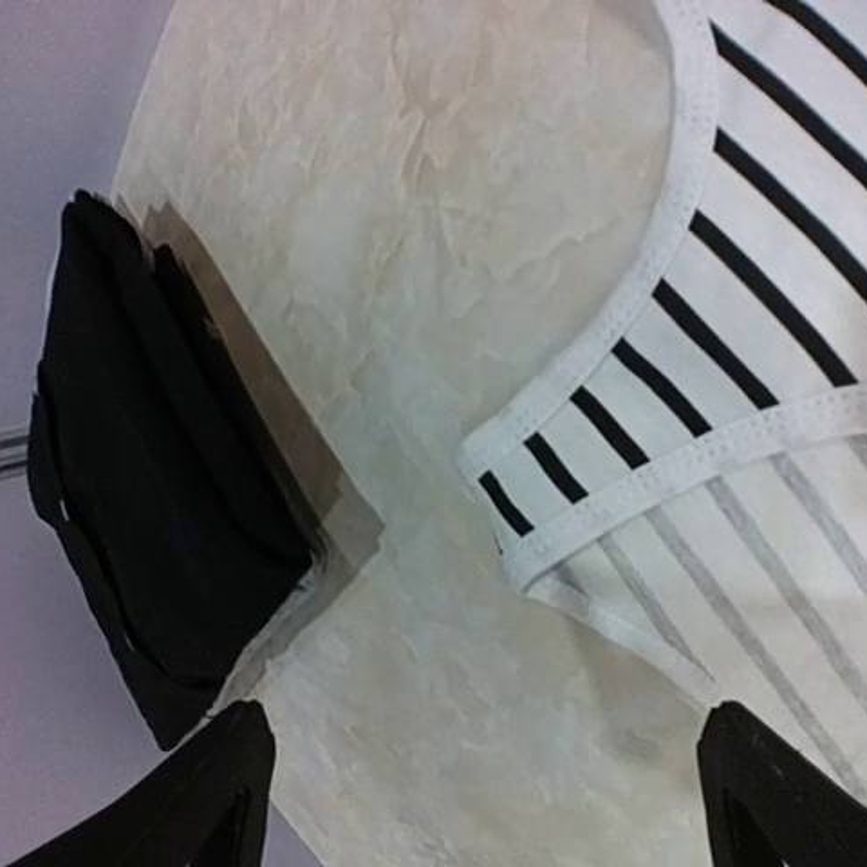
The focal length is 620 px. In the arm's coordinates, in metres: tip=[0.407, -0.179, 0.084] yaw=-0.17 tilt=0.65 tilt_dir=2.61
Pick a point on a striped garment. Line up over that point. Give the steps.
Striped garment: at (783, 474)
Where the gripper would land: (664, 566)
Error right in the picture ≈ 0.028 m
Error up in the picture ≈ 0.031 m
Picture right, in the arm's axes = (cos(yaw), sin(yaw)) = (cos(-0.17), sin(-0.17)) = (0.986, -0.169)
Picture up, in the arm's axes = (-sin(yaw), cos(yaw)) = (0.169, 0.986)
Move = error right · picture right + error up · picture up = 0.028 · (0.986, -0.169) + 0.031 · (0.169, 0.986) = (0.033, 0.026) m
New position = tip + move = (0.407, -0.179) + (0.033, 0.026) = (0.440, -0.153) m
Distance to move = √(0.033² + 0.026²) = 0.042 m
Lined up already (within 0.02 m)? 0.042 ≥ 0.02, so no
